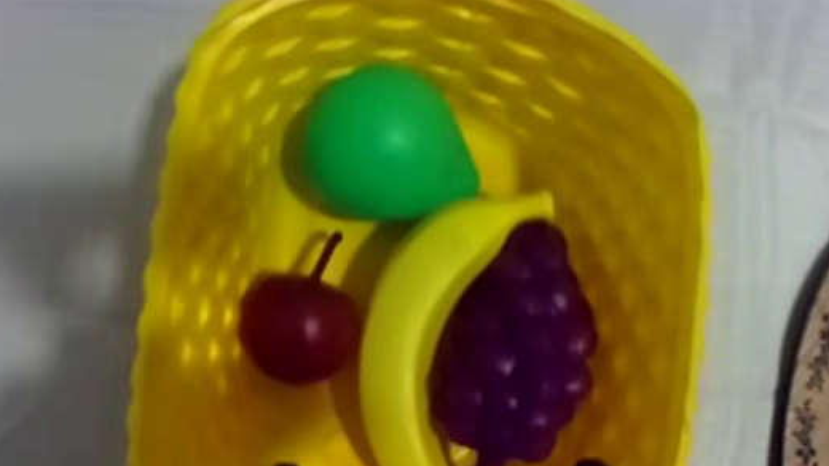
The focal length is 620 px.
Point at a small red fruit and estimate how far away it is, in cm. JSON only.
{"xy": [298, 327], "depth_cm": 25.4}
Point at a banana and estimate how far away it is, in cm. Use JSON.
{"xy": [407, 348], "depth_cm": 25.7}
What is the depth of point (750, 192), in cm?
33.6
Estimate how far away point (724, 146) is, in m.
0.335
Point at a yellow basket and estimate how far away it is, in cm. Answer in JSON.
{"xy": [638, 236], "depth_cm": 24.2}
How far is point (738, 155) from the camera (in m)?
0.336
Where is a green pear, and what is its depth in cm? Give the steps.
Position in the image: (381, 146)
Opposite edges: (303, 179), (453, 116)
Apparent size = √((453 - 303)² + (179 - 116)²) = 163 px
Real size ≈ 7.2 cm
Depth = focal length · real size / apparent size = 620 · 7.2 / 163 = 27.4 cm
